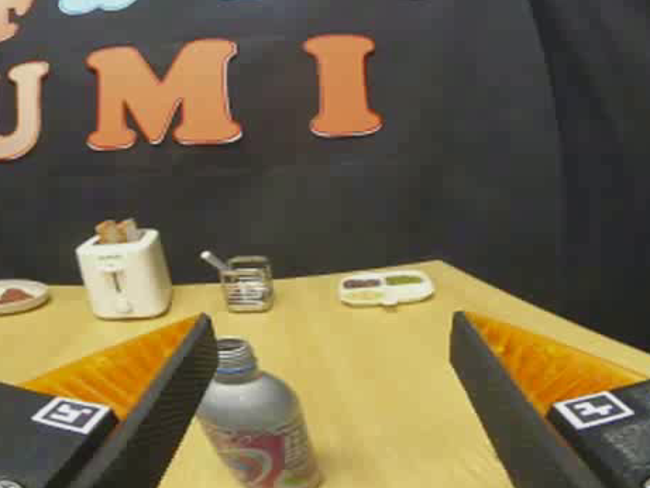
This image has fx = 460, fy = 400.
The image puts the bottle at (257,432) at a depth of 0.242 metres.
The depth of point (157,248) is 0.845 metres.
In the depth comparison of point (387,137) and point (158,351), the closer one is point (158,351).
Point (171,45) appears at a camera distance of 0.957 metres.
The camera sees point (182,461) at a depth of 0.365 metres.
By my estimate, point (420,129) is 1.035 metres from the camera.
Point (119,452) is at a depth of 0.075 metres.
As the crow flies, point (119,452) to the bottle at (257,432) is 0.185 metres.
